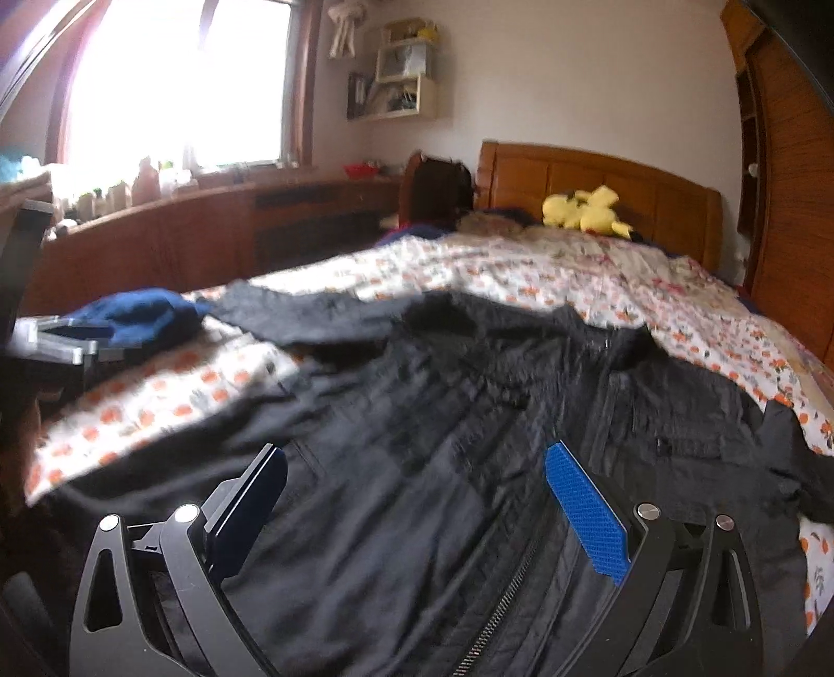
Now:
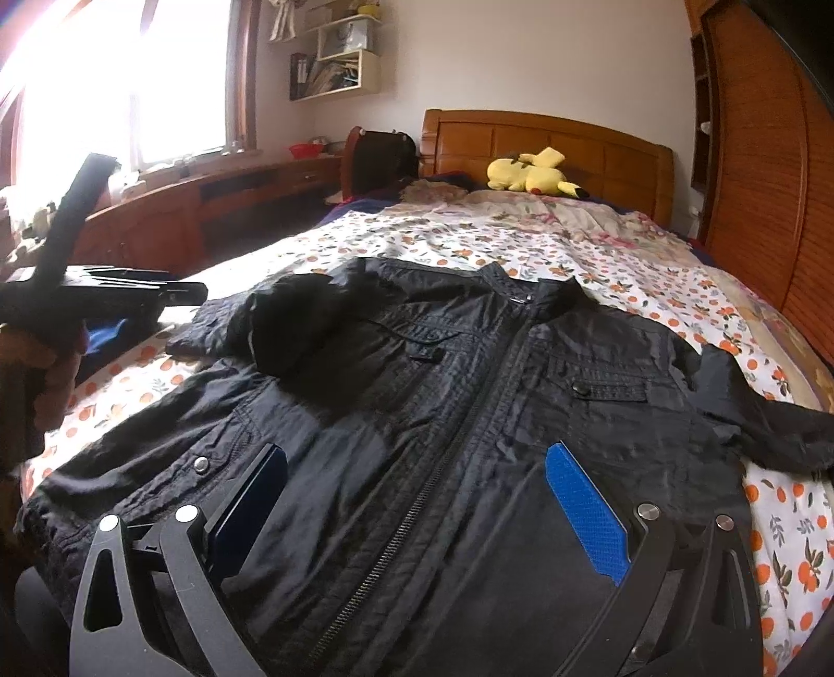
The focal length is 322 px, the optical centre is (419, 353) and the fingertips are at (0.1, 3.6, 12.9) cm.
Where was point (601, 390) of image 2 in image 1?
[681, 445]
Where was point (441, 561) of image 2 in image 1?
[549, 634]
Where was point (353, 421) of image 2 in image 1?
[443, 471]
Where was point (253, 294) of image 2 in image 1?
[310, 312]
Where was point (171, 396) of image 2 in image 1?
[219, 418]
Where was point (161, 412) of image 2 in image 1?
[204, 434]
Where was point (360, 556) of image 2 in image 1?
[459, 632]
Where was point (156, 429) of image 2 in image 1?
[194, 453]
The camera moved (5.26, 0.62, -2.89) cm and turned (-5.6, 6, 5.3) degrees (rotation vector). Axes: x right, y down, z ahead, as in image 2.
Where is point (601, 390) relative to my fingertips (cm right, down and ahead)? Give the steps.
Match in image 1: (681, 445)
Lens distortion: too large to triangulate
Estimated depth ≈ 28.9 cm
Right of the camera ≈ 18.5 cm
Down from the camera ≈ 3.7 cm
Offset = (right, down, depth) - fingertips = (18.5, 3.7, 28.9) - (0.1, 3.6, 12.9) = (18.4, 0.1, 16.0) cm
Between the fingers? no
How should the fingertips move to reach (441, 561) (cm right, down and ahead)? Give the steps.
Match in image 1: (549, 634)
Lens distortion: too large to triangulate
Estimated depth ≈ 15.3 cm
Right of the camera ≈ 1.2 cm
Down from the camera ≈ 11.7 cm
Offset = (right, down, depth) - fingertips = (1.2, 11.7, 15.3) - (0.1, 3.6, 12.9) = (1.1, 8.1, 2.4) cm
Between the fingers? no
